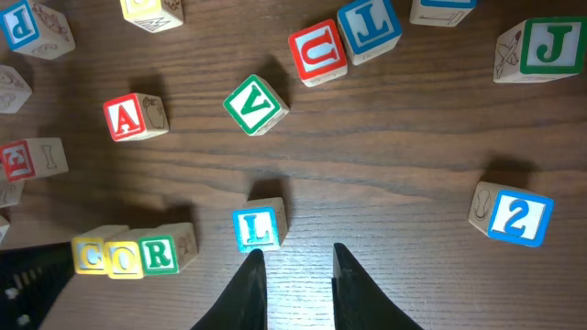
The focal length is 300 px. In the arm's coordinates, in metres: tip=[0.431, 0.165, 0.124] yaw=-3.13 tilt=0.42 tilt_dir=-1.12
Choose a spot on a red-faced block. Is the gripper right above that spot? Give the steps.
Red-faced block: at (133, 111)
Spot straight below the gripper: (323, 201)
Offset right in the picture ~ -0.132 m
Offset up in the picture ~ 0.066 m
Picture right, in the arm's axes = (cos(yaw), sin(yaw)) = (cos(-3.13), sin(-3.13)) = (-1.000, -0.012)
Picture up, in the arm's axes = (-sin(yaw), cos(yaw)) = (0.012, -1.000)
Move = offset right * picture right + offset up * picture up = -0.132 * (-1.000, -0.012) + 0.066 * (0.012, -1.000) = (0.133, -0.064) m
Target = tip + move = (0.431, 0.165) + (0.133, -0.064) = (0.564, 0.101) m
Distance to move = sqrt(0.133**2 + (-0.064)**2) = 0.148 m
Lined up (within 0.02 m)? 0.148 >= 0.02, so no
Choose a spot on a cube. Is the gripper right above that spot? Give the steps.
Cube: at (370, 26)
Spot straight below the gripper: (323, 201)
Offset right in the picture ~ 0.030 m
Offset up in the picture ~ 0.112 m
Picture right, in the arm's axes = (cos(yaw), sin(yaw)) = (cos(-3.13), sin(-3.13)) = (-1.000, -0.012)
Picture up, in the arm's axes = (-sin(yaw), cos(yaw)) = (0.012, -1.000)
Move = offset right * picture right + offset up * picture up = 0.030 * (-1.000, -0.012) + 0.112 * (0.012, -1.000) = (-0.029, -0.112) m
Target = tip + move = (0.431, 0.165) + (-0.029, -0.112) = (0.402, 0.053) m
Distance to move = sqrt((-0.029)**2 + (-0.112)**2) = 0.116 m
Lined up (within 0.02 m)? 0.116 >= 0.02, so no
